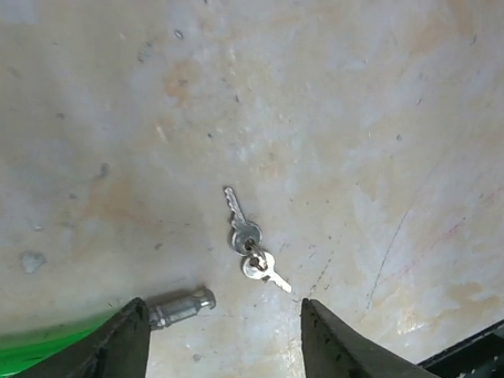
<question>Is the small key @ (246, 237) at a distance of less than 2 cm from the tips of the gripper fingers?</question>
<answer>No.</answer>
